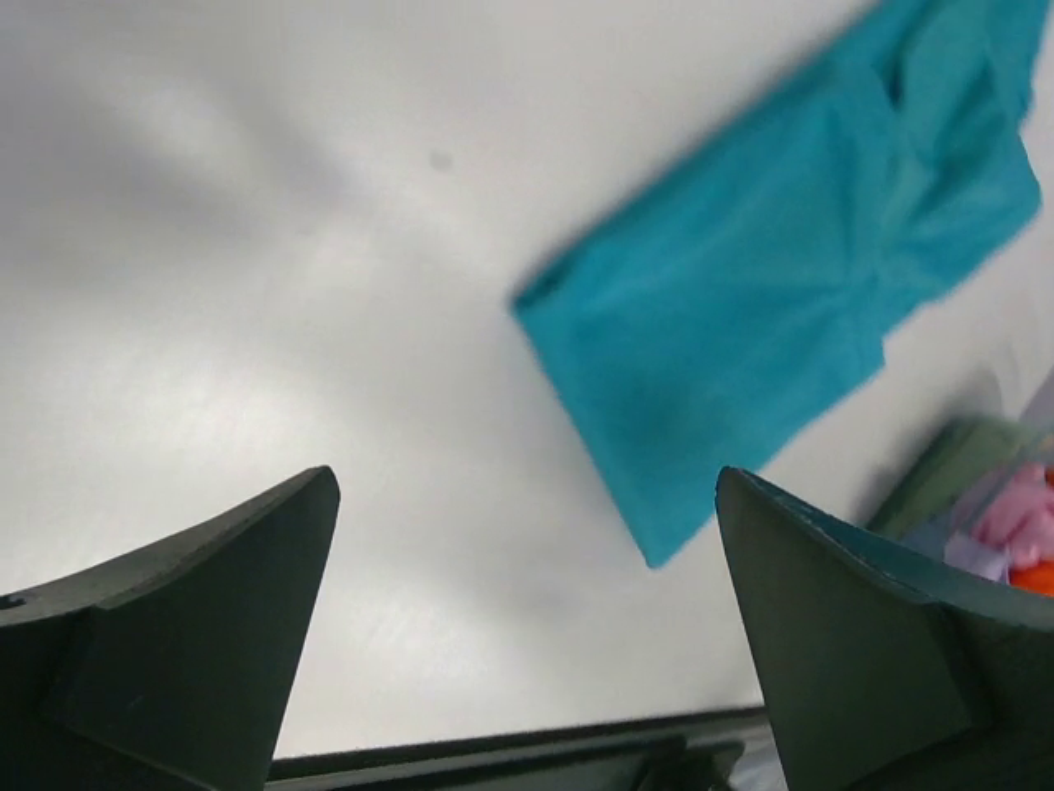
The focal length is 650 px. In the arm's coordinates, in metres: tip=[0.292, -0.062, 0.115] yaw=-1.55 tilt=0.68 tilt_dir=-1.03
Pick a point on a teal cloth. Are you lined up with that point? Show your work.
Teal cloth: pixel (736, 297)
Where the gripper would land if lowered straight down: (352, 322)
Gap right in the image: about 0.188 m
Gap up in the image: about -0.032 m (measured parallel to the ground, though from here the point appears above the landing spot)
Image right, in the arm's axes = (cos(yaw), sin(yaw)) = (cos(-1.55), sin(-1.55)) = (0.021, -1.000)
Image up, in the arm's axes = (-sin(yaw), cos(yaw)) = (1.000, 0.021)
Move = gap right * image right + gap up * image up = 0.188 * (0.021, -1.000) + (-0.032) * (1.000, 0.021) = (-0.028, -0.189) m
Target = tip + move = (0.292, -0.062) + (-0.028, -0.189) = (0.264, -0.251) m
Length of the move = sqrt((-0.028)^2 + (-0.189)^2) = 0.191 m
Lined up (within 0.02 m)? 0.191 >= 0.02, so no
